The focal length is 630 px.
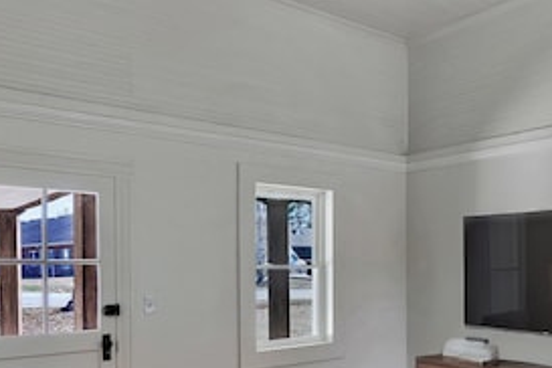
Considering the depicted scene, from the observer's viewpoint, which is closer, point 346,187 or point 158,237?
point 158,237

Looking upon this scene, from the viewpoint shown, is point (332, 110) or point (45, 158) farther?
point (332, 110)

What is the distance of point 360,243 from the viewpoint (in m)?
5.29

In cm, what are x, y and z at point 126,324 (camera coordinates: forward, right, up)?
(405, -95, -91)

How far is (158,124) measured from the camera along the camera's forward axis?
4.35m

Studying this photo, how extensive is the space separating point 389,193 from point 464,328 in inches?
53.2

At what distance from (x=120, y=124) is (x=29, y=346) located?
58.1 inches

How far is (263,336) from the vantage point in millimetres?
4841

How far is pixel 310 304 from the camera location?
5120 mm

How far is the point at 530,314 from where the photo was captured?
447 cm

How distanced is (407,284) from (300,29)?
2.36 m

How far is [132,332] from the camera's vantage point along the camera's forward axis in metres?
4.07

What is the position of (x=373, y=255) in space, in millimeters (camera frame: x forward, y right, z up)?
(5360, 846, -631)

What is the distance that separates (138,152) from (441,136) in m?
2.55

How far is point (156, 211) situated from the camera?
428cm

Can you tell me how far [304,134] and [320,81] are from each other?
18.8 inches

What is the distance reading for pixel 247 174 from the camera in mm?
4717

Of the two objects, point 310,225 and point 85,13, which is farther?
point 310,225

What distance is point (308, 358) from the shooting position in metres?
4.87

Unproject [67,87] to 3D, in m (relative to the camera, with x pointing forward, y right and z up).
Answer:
(4.05, -1.25, 0.56)

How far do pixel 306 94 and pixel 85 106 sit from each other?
5.77 ft
